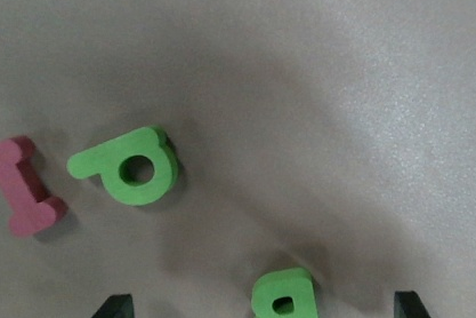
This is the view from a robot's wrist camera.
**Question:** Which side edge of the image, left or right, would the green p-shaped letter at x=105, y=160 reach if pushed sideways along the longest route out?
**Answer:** right

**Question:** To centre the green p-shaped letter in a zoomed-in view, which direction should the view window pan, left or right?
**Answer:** left

